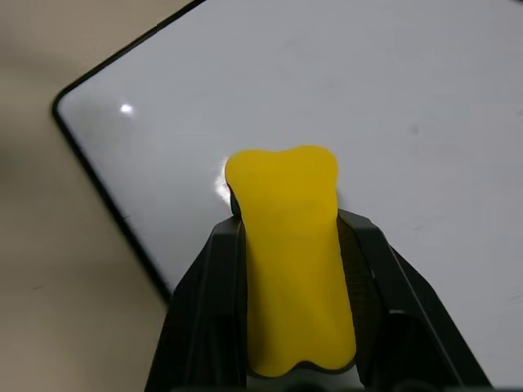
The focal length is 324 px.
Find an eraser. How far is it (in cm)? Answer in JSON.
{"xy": [291, 252], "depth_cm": 8.9}
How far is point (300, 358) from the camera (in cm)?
7.9
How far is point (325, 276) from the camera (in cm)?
8.6
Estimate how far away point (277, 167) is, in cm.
9.9
